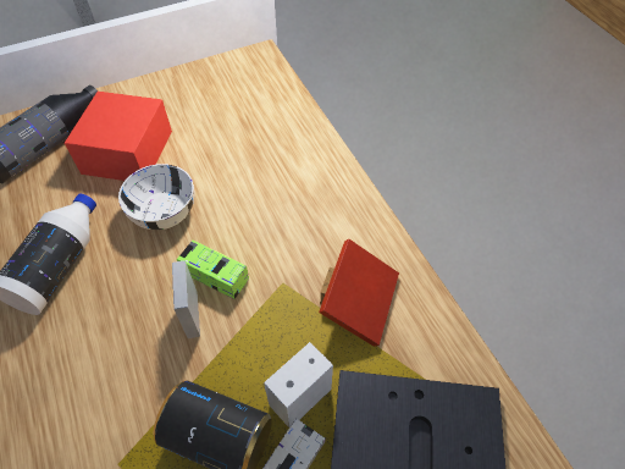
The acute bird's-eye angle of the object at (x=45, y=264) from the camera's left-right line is 72 degrees.
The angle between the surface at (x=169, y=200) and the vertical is 90 degrees.
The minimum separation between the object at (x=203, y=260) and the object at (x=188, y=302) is 1.5 cm.
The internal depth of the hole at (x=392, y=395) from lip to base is 0.6 cm.
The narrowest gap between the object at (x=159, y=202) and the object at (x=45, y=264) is 3.8 cm.
